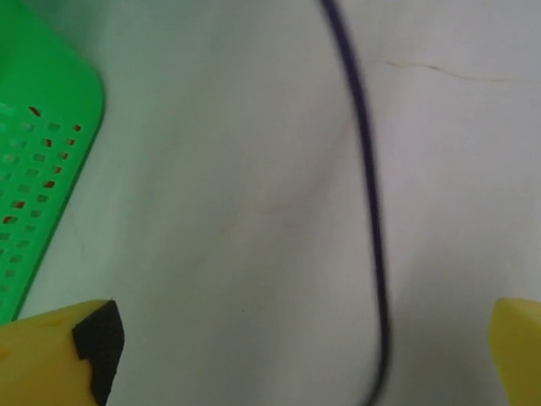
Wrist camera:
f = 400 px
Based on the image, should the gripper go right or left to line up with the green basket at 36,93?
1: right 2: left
2
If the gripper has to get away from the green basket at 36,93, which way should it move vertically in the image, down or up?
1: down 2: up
1
